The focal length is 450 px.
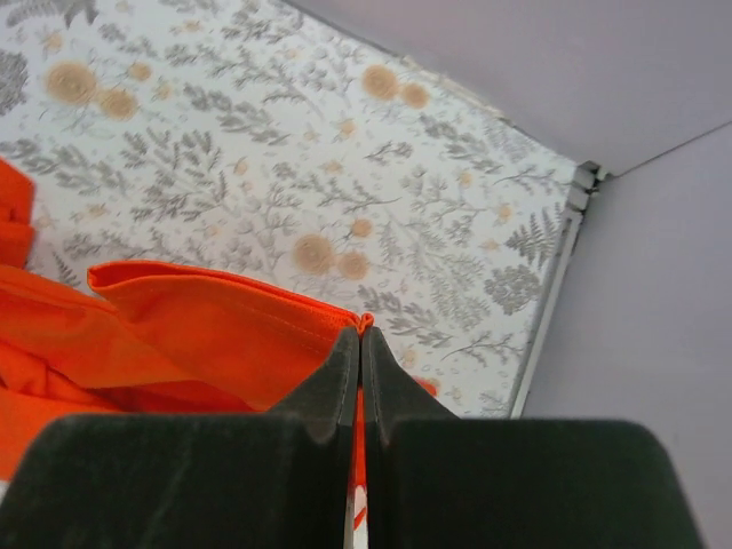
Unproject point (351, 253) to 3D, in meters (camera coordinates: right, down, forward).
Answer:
(-0.015, -0.026, 0.444)

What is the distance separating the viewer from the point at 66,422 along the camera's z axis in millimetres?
34

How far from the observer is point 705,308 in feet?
1.183

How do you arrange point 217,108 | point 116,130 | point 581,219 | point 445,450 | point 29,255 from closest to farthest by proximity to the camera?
point 445,450
point 29,255
point 116,130
point 217,108
point 581,219

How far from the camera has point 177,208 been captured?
1.333 feet

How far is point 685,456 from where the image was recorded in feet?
1.060

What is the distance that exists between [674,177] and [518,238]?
0.165m

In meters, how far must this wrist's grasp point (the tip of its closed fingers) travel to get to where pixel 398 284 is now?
0.306

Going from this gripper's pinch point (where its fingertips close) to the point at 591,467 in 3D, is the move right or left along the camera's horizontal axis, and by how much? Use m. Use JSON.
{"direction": "right", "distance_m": 0.017}

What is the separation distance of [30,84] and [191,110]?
0.436 feet

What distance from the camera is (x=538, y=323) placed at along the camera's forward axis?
50.7cm

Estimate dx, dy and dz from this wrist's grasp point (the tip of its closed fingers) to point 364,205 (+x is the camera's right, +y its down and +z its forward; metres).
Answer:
(-0.001, -0.094, 0.306)

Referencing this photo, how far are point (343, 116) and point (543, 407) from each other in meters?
0.375

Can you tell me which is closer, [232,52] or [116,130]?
[116,130]

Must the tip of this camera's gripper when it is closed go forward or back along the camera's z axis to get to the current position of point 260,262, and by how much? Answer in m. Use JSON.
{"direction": "forward", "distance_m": 0.270}

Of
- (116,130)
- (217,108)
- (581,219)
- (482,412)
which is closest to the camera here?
(116,130)

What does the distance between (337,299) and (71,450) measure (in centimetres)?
40.2

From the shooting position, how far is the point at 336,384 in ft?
0.307

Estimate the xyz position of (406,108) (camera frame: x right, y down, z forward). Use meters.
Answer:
(0.043, -0.185, 0.484)

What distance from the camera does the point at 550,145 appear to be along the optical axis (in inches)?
20.98

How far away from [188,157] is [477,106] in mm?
319

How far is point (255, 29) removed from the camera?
0.451m

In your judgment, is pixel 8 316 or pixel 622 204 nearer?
pixel 8 316

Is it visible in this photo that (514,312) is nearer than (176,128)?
No

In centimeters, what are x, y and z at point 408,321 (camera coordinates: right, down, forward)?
(4.2, 4.2, 45.0)

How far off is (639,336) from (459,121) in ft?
0.940

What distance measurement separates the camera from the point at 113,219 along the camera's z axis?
39.1cm
